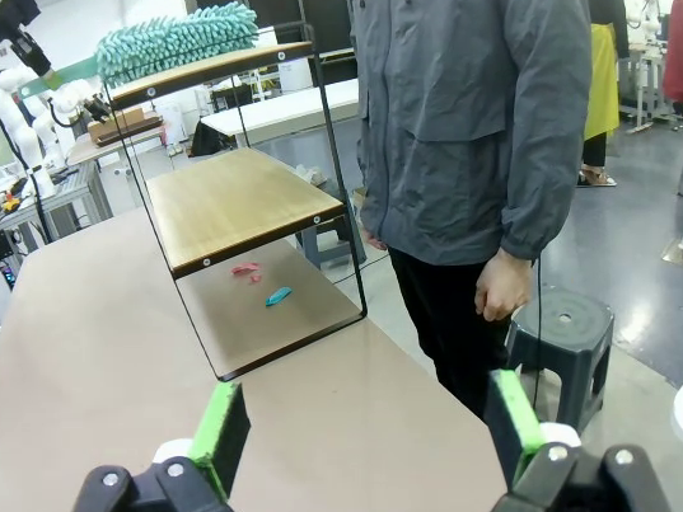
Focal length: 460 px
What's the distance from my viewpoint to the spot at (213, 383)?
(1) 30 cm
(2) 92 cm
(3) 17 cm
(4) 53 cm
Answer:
4
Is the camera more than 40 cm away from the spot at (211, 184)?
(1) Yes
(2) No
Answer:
1
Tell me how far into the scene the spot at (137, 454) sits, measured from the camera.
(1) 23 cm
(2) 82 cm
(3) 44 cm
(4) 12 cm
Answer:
3
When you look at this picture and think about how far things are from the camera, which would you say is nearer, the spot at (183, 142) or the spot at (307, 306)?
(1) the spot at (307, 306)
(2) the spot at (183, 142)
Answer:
1
